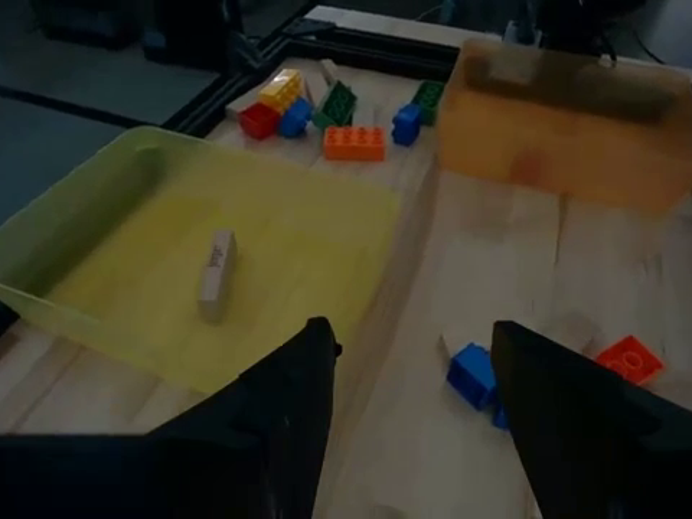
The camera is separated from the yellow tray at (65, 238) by 15.3 in.
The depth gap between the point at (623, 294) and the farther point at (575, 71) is 6.2 in.
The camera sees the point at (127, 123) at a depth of 84.3 in.
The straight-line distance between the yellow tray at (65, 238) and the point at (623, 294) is 18.2 in.
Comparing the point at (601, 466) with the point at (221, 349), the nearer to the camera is the point at (601, 466).
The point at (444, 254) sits 16.2 in from the camera.
